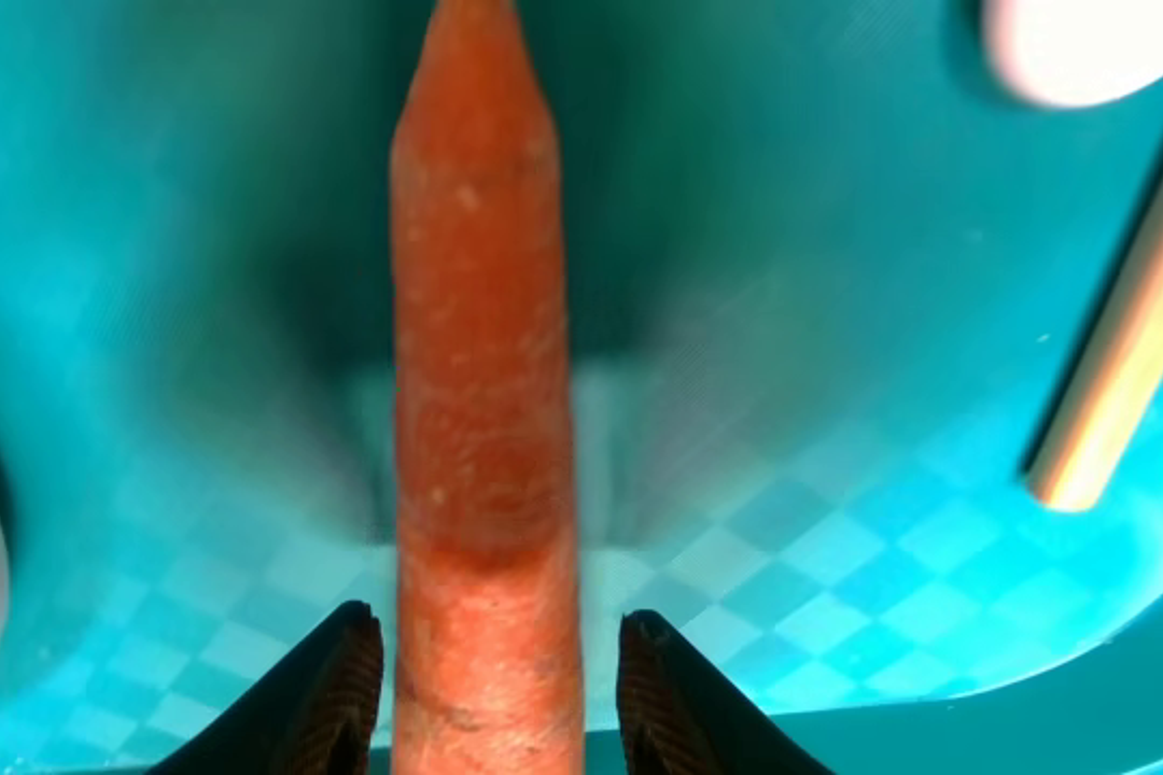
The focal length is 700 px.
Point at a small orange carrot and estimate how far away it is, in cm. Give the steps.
Location: (483, 388)
Opposite edges: (400, 387), (570, 387)
Size in the image = 570 - 400 = 170 px
Physical size ≈ 1.9 cm
Distance = focal length × physical size / size in the image = 700 × 1.9 / 170 = 7.8 cm
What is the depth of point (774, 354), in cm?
8.8
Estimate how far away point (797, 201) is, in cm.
7.7
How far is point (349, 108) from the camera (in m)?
0.072
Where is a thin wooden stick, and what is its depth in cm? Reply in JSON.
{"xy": [1114, 369], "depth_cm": 8.4}
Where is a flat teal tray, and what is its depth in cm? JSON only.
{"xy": [823, 237], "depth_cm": 7.9}
